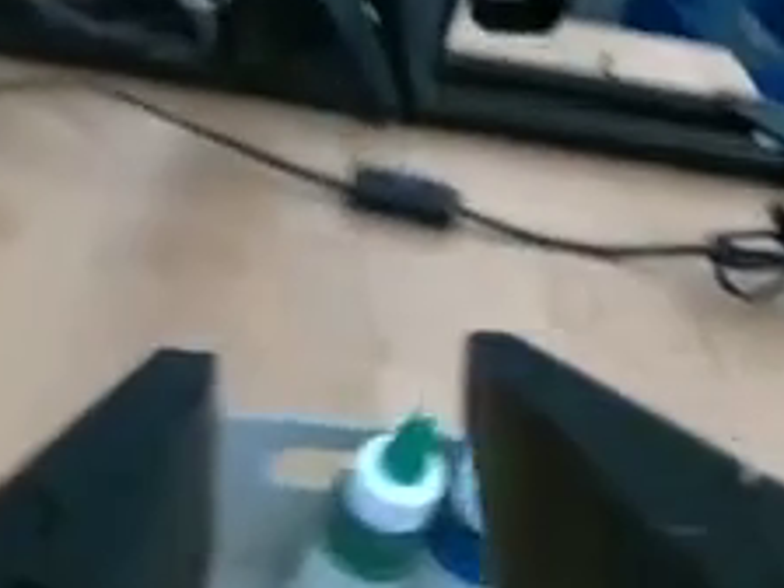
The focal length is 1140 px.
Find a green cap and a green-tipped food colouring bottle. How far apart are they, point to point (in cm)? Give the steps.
Green cap: pixel (411, 449), depth ≈ 33.7 cm
Green-tipped food colouring bottle: pixel (348, 582), depth ≈ 35.6 cm
Offset across the image ≈ 4.9 cm
Depth offset = 35.6 - 33.7 = 1.9 cm
Total distance = √(offset across the image² + depth offset²) = √(4.9² + 1.9²) = 5.3 cm
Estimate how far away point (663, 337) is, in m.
0.57
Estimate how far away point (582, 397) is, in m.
0.09
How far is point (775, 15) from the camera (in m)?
2.65
